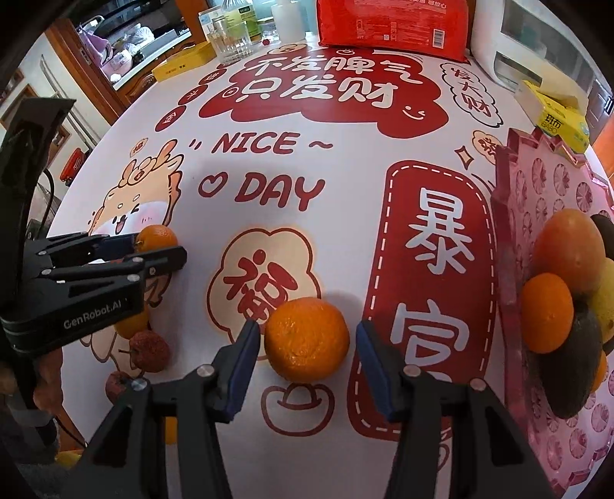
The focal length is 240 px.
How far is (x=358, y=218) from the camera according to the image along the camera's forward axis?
16.1cm

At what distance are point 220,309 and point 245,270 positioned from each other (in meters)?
0.033

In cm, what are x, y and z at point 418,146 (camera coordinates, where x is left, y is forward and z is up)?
(-10.1, 17.8, 10.7)

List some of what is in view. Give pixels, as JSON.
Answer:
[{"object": "red package", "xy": [393, 27]}, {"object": "tangerine", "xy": [547, 313]}, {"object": "dark avocado", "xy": [573, 368]}, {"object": "large orange-red fruit", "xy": [568, 250]}, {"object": "pink plastic tray", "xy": [537, 184]}]

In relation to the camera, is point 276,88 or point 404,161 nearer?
point 404,161

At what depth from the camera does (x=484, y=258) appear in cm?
13.6

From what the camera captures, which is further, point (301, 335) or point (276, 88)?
point (276, 88)

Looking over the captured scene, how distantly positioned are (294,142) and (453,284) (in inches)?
7.05

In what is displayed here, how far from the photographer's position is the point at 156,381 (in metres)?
0.139

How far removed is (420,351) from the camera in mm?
125

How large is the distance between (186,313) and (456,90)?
1.366 ft

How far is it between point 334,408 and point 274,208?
145mm

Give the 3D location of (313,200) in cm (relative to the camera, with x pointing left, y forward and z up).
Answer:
(-0.4, 17.1, 4.7)

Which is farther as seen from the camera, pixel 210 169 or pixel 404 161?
pixel 210 169

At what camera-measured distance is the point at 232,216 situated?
17.7 centimetres

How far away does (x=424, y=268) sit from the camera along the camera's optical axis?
0.142 m

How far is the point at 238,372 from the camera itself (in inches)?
3.00

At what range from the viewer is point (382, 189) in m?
0.167
